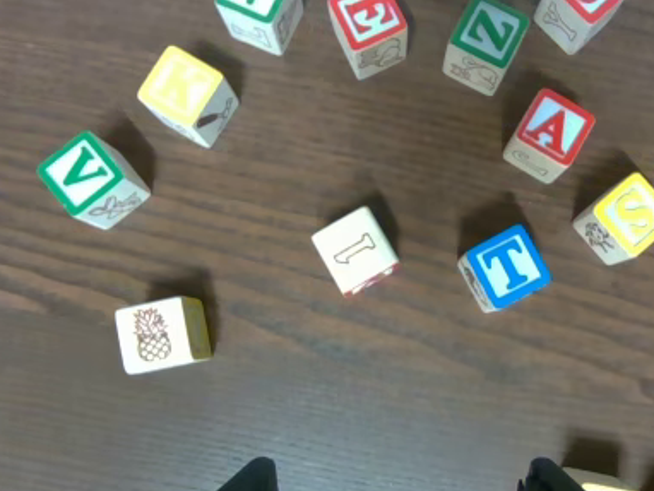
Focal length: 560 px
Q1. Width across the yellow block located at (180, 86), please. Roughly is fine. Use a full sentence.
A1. The estimated width of the yellow block located at (180, 86) is 0.03 m.

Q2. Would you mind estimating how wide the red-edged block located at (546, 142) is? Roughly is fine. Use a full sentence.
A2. To fit around the red-edged block located at (546, 142), the fingers should spread 0.03 m.

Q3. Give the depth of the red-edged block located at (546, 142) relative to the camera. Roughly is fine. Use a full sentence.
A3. The camera depth at the red-edged block located at (546, 142) is 0.26 m.

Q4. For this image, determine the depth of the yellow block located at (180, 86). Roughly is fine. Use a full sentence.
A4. Relative to the camera, the yellow block located at (180, 86) sits at a depth of 0.26 m.

